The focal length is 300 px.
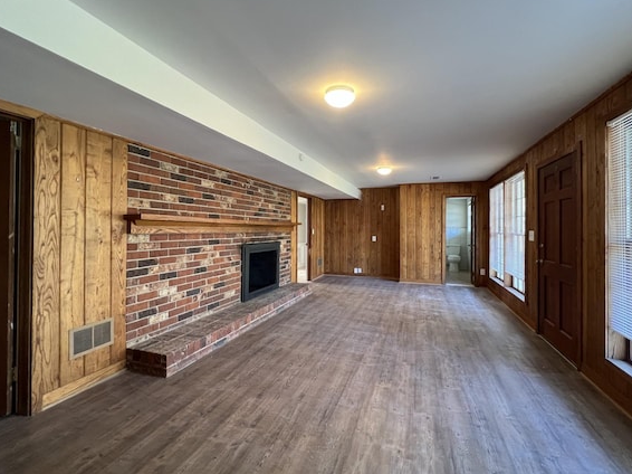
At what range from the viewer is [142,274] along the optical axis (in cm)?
295

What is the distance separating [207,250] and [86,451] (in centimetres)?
219

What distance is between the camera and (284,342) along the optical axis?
3.43m

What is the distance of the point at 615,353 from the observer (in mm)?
2275

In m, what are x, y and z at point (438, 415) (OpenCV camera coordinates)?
(0.85, 1.23, 2.10)

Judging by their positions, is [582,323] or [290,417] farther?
[582,323]

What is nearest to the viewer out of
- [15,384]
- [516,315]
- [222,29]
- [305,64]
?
[222,29]

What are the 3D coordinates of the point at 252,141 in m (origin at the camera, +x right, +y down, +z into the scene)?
(-0.60, -0.91, 2.84)

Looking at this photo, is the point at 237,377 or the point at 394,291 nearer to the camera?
the point at 237,377

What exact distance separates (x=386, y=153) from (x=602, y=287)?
2694 millimetres

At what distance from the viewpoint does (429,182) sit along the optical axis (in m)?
6.68

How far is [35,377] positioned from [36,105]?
1.83 m

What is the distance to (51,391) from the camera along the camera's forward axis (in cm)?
229

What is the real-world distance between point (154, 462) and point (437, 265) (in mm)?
6234

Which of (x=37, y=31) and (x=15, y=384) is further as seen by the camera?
(x=15, y=384)

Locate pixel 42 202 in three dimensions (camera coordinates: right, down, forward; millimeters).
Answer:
(-1919, -245, 2184)

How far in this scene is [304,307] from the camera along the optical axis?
192 inches

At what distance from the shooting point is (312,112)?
8.53 feet

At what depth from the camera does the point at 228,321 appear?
3547mm

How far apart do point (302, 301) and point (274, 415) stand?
3.18 meters

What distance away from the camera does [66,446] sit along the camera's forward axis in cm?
187

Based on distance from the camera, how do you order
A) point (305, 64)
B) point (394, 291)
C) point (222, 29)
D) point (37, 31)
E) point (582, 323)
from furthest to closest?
point (394, 291) → point (582, 323) → point (305, 64) → point (222, 29) → point (37, 31)

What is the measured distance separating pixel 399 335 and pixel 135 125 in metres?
3.39
